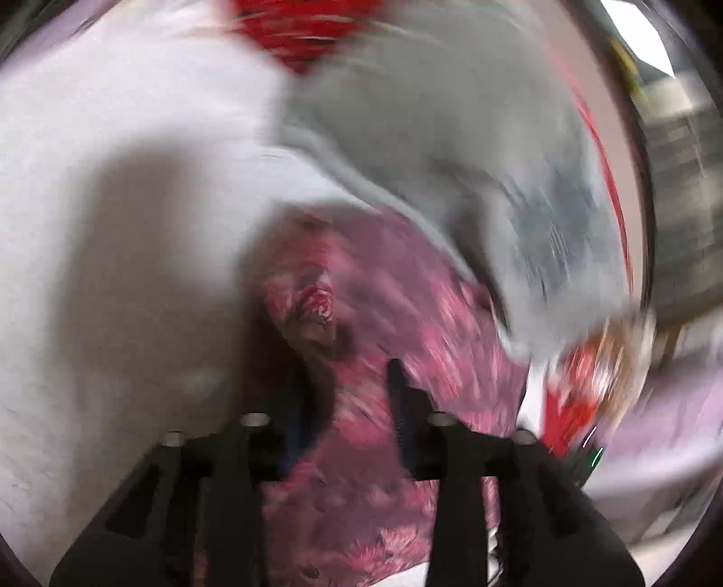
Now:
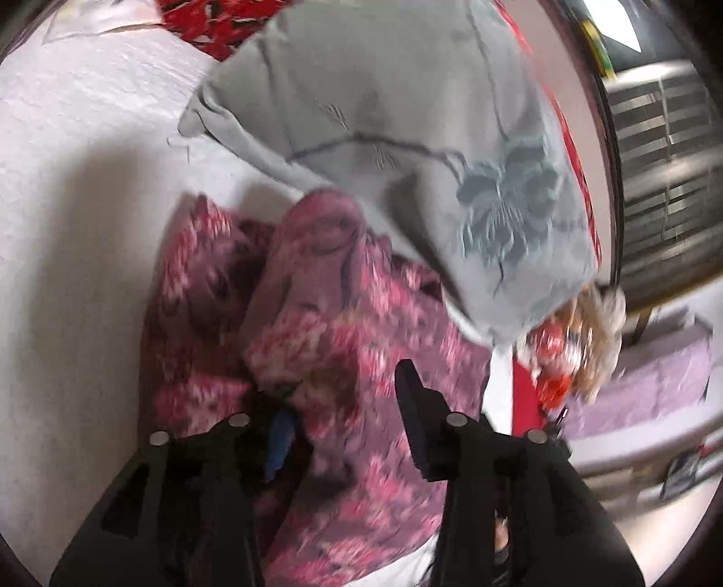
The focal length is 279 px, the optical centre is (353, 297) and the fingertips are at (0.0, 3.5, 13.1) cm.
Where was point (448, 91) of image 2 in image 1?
[506, 125]
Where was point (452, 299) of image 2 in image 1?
[498, 315]
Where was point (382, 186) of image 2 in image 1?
[447, 209]
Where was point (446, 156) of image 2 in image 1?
[501, 182]
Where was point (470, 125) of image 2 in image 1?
[522, 155]
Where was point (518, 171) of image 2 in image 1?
[561, 197]
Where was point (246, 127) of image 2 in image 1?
[332, 145]
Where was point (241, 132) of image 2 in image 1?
[328, 149]
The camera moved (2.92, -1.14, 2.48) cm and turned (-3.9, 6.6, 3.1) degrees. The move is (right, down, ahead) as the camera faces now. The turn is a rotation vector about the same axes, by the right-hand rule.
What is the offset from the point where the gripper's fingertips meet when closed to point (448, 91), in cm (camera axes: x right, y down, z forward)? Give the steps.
Match in image 1: (506, 125)
Lens distortion: too large to triangulate
Estimated depth ≈ 14.3 cm
Right of the camera ≈ 6.5 cm
Down from the camera ≈ -14.0 cm
From the fingertips = (right, down, depth) − fingertips = (6.5, -14.0, 14.3) − (0.0, 3.5, 13.1) = (6.5, -17.5, 1.2) cm
Between the fingers? no
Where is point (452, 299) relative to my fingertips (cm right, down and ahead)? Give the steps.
Match in image 1: (498, 315)
Lens distortion: too large to triangulate
Estimated depth ≈ 32.9 cm
Right of the camera ≈ 12.2 cm
Down from the camera ≈ 0.3 cm
From the fingertips = (right, down, depth) − fingertips = (12.2, 0.3, 32.9) − (0.0, 3.5, 13.1) = (12.2, -3.2, 19.8) cm
Between the fingers? no
